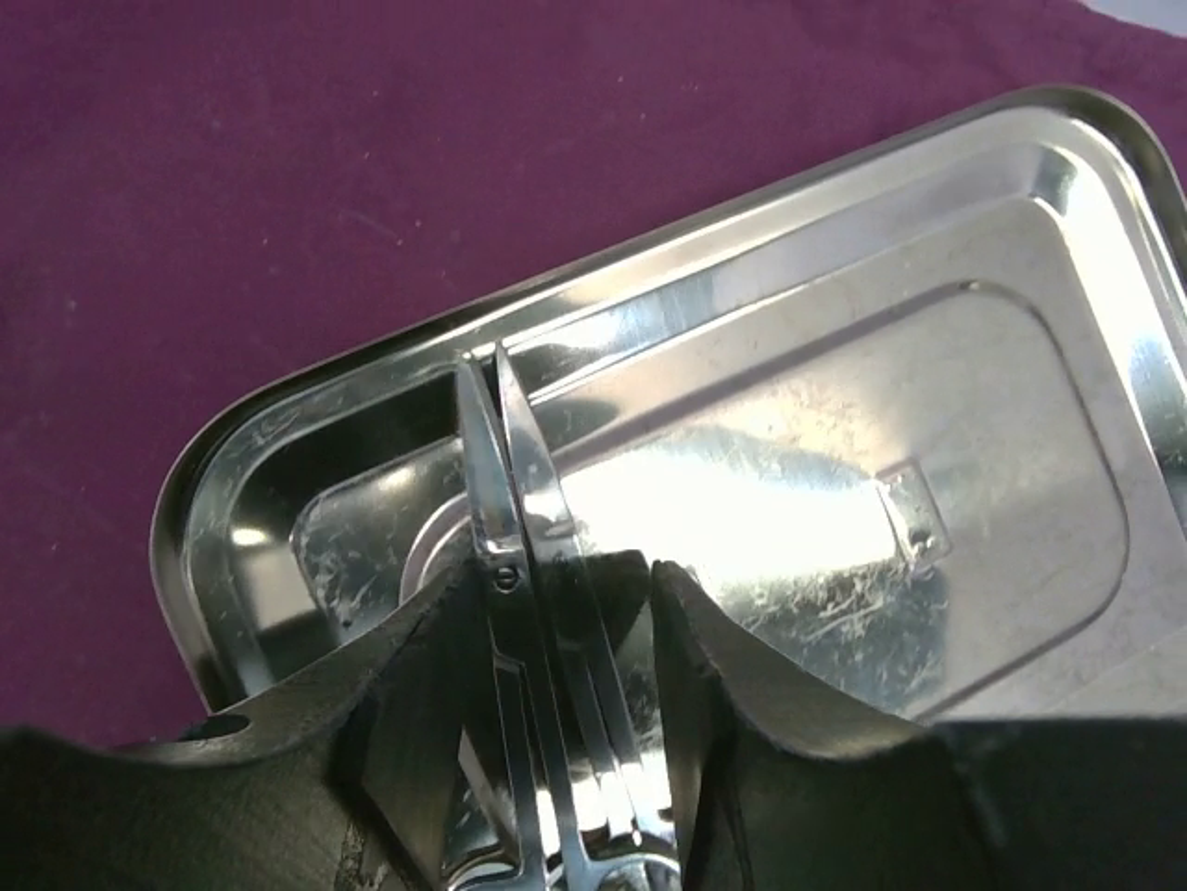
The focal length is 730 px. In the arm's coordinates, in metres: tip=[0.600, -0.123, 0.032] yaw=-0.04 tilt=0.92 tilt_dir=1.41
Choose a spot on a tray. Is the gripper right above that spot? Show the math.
Tray: at (876, 390)
Where the gripper would land: (565, 570)
Offset right in the image ~ 0.073 m
Offset up in the image ~ 0.040 m
Image right, in the arm's axes = (cos(yaw), sin(yaw)) = (cos(-0.04), sin(-0.04)) = (0.999, -0.040)
Image up, in the arm's axes = (-sin(yaw), cos(yaw)) = (0.040, 0.999)
Move = offset right * image right + offset up * image up = 0.073 * (0.999, -0.040) + 0.040 * (0.040, 0.999) = (0.075, 0.037) m
Goal = tip + move = (0.600, -0.123) + (0.075, 0.037) = (0.675, -0.086) m
Length of the move = sqrt(0.075**2 + 0.037**2) = 0.084 m
Lined up (within 0.02 m)? 0.084 >= 0.02, so no
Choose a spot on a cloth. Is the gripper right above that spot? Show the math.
Cloth: at (249, 190)
Where the gripper would land: (565, 570)
Offset right in the image ~ -0.066 m
Offset up in the image ~ 0.077 m
Image right, in the arm's axes = (cos(yaw), sin(yaw)) = (cos(-0.04), sin(-0.04)) = (0.999, -0.040)
Image up, in the arm's axes = (-sin(yaw), cos(yaw)) = (0.040, 0.999)
Move = offset right * image right + offset up * image up = -0.066 * (0.999, -0.040) + 0.077 * (0.040, 0.999) = (-0.063, 0.080) m
Goal = tip + move = (0.600, -0.123) + (-0.063, 0.080) = (0.537, -0.043) m
Length of the move = sqrt((-0.063)**2 + 0.080**2) = 0.102 m
Lined up (within 0.02 m)? 0.102 >= 0.02, so no
